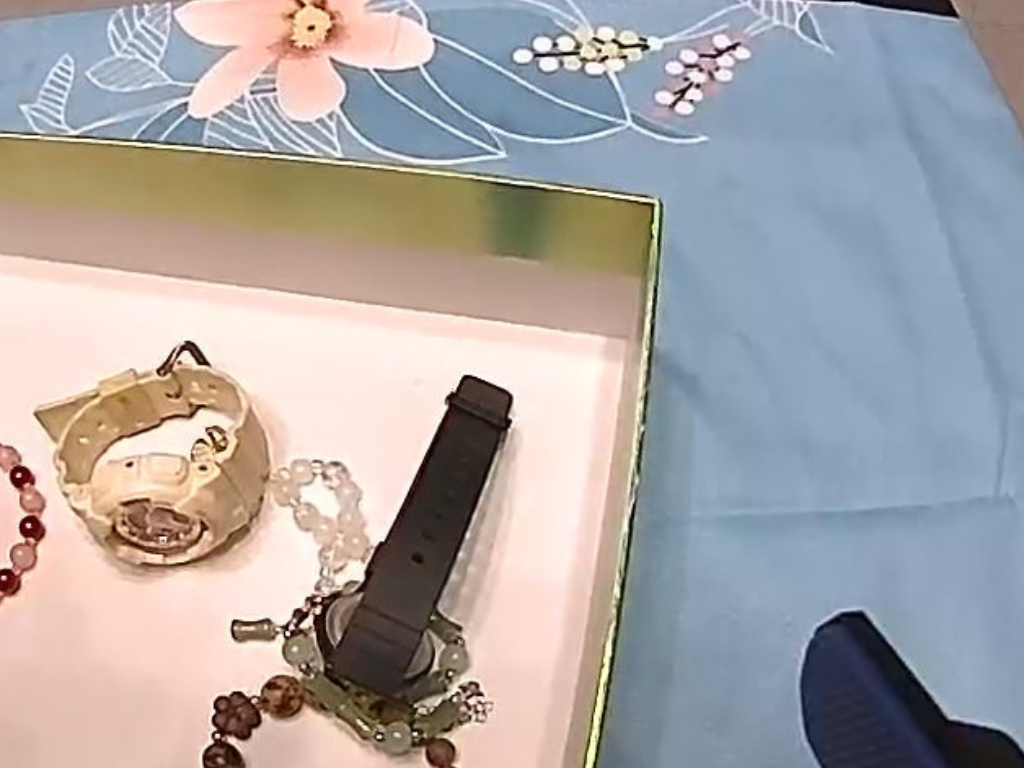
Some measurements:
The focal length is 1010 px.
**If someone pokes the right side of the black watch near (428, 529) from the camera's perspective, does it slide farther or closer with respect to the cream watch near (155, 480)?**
Closer

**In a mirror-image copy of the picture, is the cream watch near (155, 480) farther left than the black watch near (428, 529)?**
No

